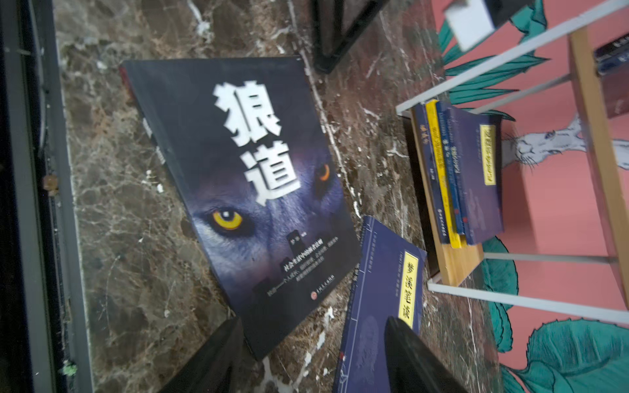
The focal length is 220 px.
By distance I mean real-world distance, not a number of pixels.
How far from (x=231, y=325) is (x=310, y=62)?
0.271m

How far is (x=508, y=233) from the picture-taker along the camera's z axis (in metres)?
0.535

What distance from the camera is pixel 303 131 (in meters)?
0.220

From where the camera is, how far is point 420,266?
1.083 ft

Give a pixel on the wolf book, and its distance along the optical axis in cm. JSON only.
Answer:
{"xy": [245, 190], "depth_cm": 17.5}

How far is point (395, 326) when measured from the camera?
7.9cm

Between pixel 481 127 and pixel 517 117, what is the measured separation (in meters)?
0.258

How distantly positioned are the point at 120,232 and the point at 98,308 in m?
0.041

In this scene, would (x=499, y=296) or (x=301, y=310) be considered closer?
(x=301, y=310)

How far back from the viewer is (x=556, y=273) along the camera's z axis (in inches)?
19.03

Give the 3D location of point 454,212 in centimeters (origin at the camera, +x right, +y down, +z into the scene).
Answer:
(20.4, 1.2, 31.3)

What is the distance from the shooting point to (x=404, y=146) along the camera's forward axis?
384 mm

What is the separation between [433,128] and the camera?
32.9cm

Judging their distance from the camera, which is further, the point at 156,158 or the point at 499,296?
the point at 499,296

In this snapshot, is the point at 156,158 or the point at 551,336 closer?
the point at 156,158

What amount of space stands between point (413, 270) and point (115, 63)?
37.3cm

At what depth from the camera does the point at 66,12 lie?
0.434ft

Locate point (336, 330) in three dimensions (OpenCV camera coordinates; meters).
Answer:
(0.027, 0.126, 0.234)
